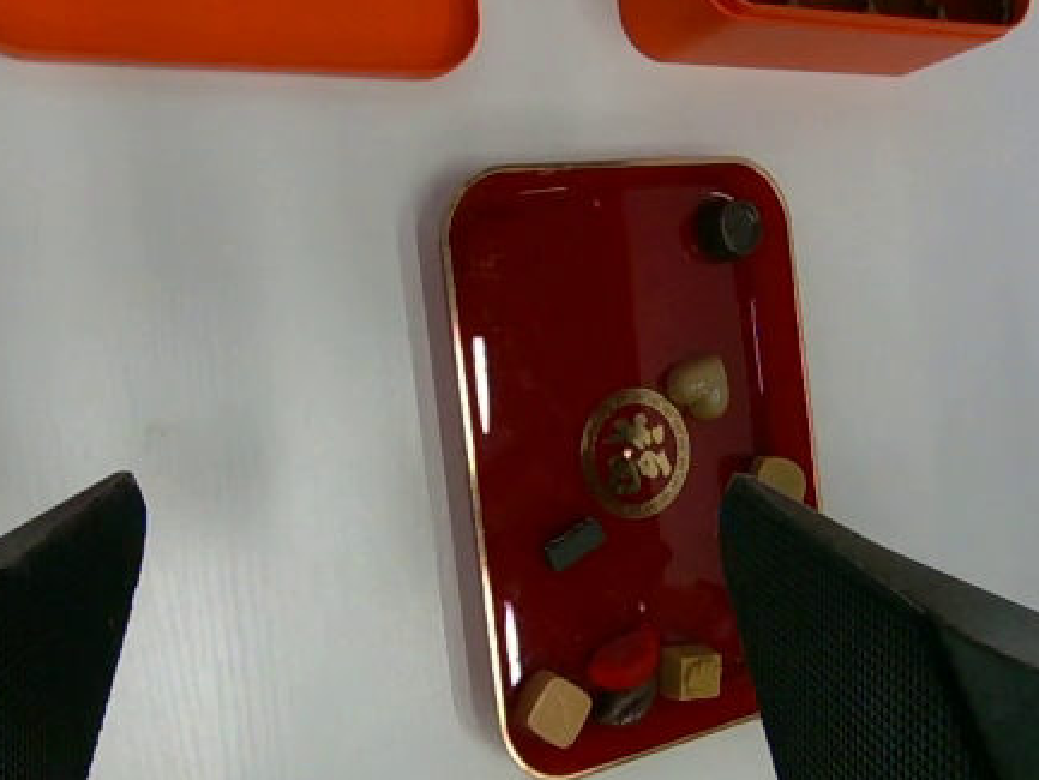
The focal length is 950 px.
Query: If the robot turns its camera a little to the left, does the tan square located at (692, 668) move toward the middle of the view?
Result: no
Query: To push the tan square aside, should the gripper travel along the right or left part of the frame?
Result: right
